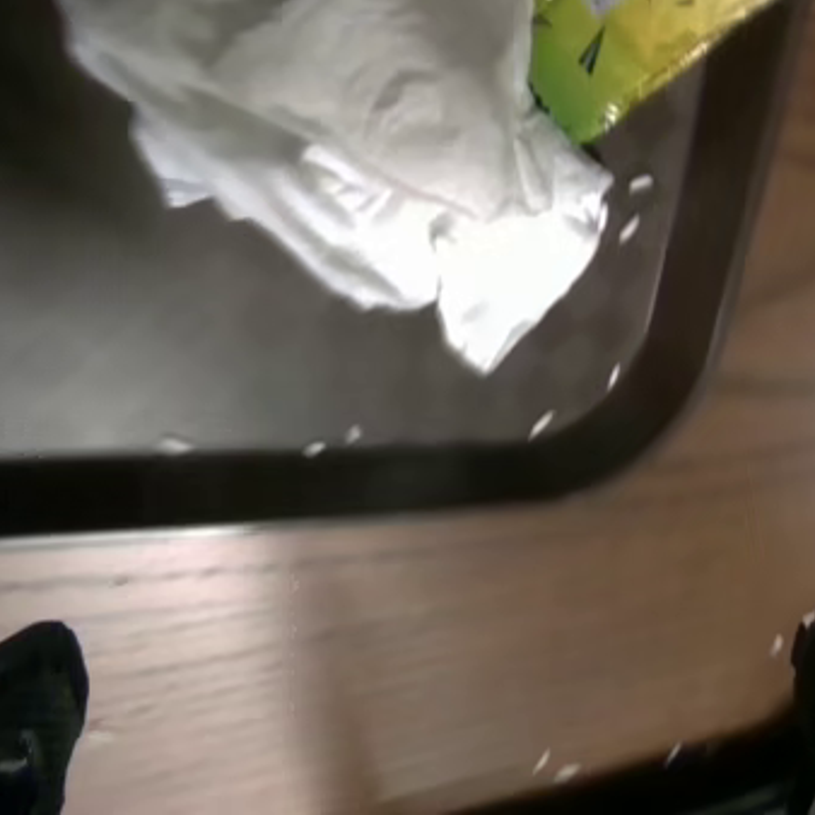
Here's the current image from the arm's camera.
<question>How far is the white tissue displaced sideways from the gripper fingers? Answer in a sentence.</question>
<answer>The arm's lateral step to align the jaws with the white tissue is 22 millimeters left.</answer>
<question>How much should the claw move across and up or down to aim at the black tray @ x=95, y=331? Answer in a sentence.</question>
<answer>Aiming the tool tip at the black tray without moving forward requires 72 millimeters left and 10 millimeters up.</answer>
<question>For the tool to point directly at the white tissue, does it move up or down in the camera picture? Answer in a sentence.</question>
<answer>In image space, the end effector points at the white tissue after moving up.</answer>
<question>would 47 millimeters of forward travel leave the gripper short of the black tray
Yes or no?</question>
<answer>Yes.</answer>
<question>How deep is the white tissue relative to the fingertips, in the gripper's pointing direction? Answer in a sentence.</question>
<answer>Along the gripper's pointing direction, the white tissue lies ahead of the fingertips by 80 millimeters.</answer>
